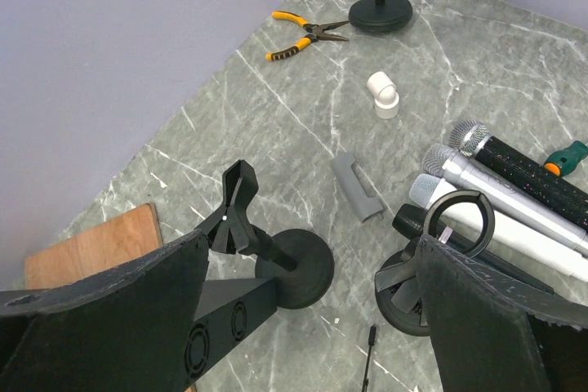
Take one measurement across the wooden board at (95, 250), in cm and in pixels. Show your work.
Real span ≈ 23.1 cm
Opposite edges: (24, 283), (159, 222)
Span in the image = √((159 - 24)² + (283 - 222)²) = 148 px
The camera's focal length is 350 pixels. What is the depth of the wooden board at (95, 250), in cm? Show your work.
Depth = focal length × real span / span in the image = 350 × 23.1 / 148 = 54.6 cm
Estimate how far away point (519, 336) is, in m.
0.070
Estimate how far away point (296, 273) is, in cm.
47.1
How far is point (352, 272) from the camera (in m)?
0.478
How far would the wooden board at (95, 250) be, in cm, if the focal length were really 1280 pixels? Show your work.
Depth = focal length × real span / span in the image = 1280 × 23.1 / 148 = 199.8 cm
